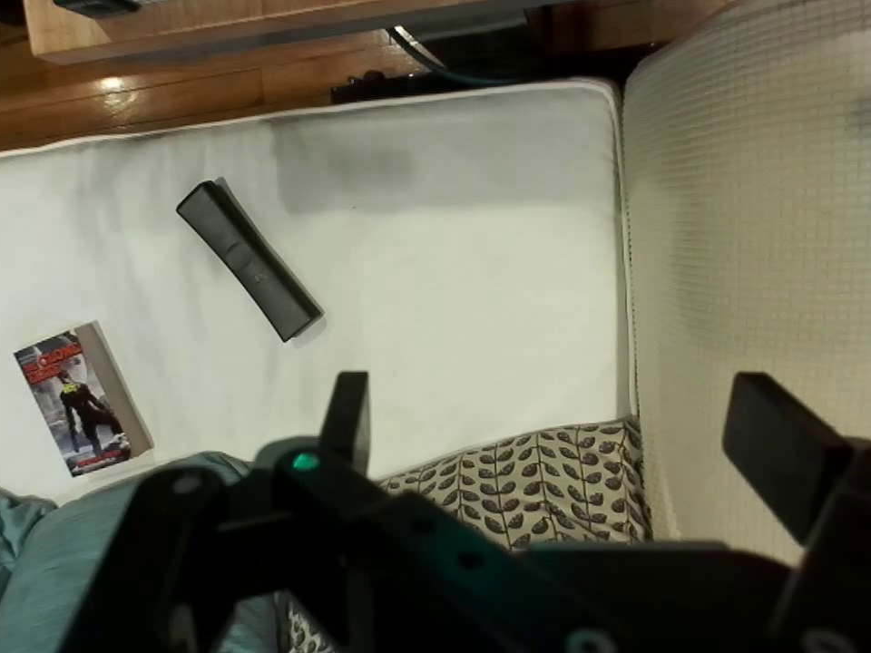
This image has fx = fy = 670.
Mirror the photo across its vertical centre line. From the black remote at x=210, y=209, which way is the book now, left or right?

Right

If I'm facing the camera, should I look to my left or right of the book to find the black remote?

Left

